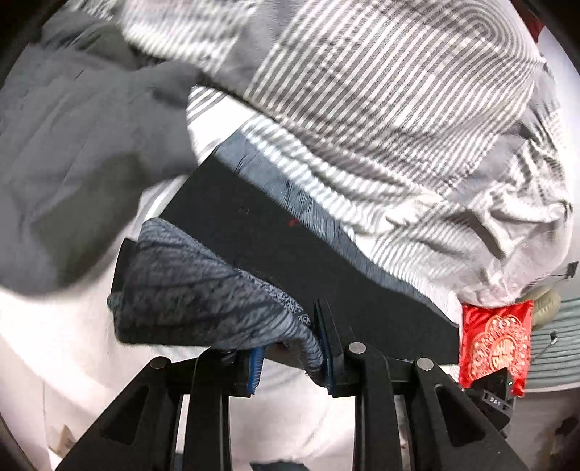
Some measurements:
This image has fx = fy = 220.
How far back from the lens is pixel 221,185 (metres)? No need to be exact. 0.22m
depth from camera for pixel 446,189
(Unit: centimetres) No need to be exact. 33cm
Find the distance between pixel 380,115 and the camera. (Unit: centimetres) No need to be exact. 25cm
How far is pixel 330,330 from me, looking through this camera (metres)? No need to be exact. 0.09m
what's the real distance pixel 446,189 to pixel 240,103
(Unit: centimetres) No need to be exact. 37cm
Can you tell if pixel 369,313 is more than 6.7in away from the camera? yes
